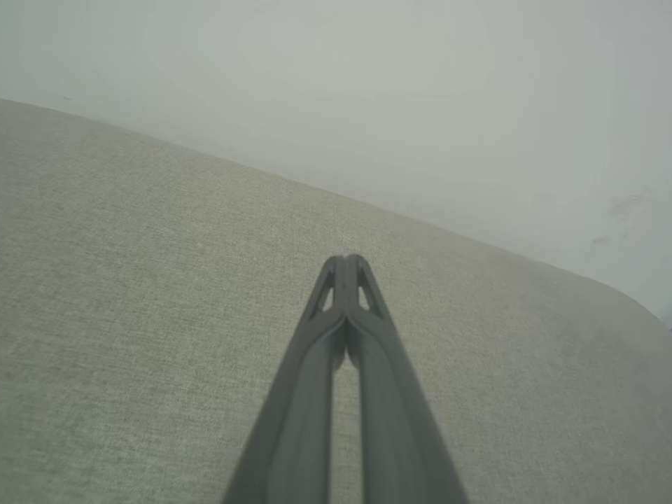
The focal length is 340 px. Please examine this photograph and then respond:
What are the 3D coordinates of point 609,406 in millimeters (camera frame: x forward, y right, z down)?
(293, 248, 141)

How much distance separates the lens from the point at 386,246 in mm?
380

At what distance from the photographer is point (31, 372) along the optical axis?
0.173 meters

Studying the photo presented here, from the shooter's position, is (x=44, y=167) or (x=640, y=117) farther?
(x=640, y=117)

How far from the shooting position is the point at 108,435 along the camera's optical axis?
0.540 ft

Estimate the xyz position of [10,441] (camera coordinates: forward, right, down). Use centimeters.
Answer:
(15.1, -14.0, 8.2)

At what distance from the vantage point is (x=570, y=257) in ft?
2.617

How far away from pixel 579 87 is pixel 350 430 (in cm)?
69.2

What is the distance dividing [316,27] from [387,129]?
0.198m

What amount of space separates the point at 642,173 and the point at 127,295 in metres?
0.927

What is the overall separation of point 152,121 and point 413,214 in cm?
51.0

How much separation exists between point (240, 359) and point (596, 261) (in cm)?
92.6

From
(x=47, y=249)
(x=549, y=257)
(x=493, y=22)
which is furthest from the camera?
(x=549, y=257)

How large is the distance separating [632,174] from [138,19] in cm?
96.0

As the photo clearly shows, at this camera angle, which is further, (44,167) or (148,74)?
(148,74)

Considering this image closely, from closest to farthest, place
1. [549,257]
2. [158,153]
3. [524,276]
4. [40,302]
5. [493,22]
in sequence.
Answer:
[40,302]
[158,153]
[524,276]
[493,22]
[549,257]

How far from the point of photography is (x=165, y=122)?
1.969 feet

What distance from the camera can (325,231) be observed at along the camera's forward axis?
0.361 metres

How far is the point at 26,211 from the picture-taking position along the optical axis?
25.0 cm

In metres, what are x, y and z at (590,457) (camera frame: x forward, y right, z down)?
(0.243, 0.191, 0.155)

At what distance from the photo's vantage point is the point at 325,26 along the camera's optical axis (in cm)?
51.5

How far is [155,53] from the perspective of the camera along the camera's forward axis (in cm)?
53.7

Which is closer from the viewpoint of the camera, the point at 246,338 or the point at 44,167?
the point at 246,338
